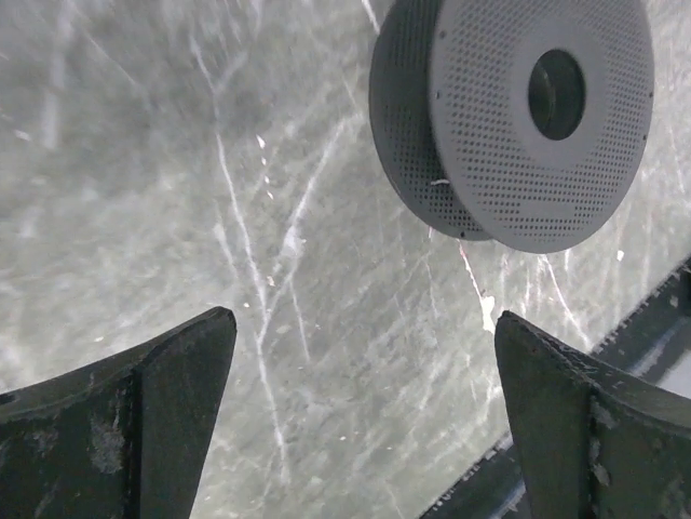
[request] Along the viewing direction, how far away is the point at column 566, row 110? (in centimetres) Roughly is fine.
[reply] 30 centimetres, roughly.
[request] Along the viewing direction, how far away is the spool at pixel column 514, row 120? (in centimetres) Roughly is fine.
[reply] 27 centimetres, roughly.
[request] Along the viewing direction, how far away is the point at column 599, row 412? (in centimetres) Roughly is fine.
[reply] 7 centimetres, roughly.
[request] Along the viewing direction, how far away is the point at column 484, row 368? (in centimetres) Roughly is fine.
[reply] 39 centimetres, roughly.
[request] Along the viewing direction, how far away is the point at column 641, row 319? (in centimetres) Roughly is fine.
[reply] 48 centimetres, roughly.
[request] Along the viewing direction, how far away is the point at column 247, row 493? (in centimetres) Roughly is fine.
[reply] 31 centimetres, roughly.
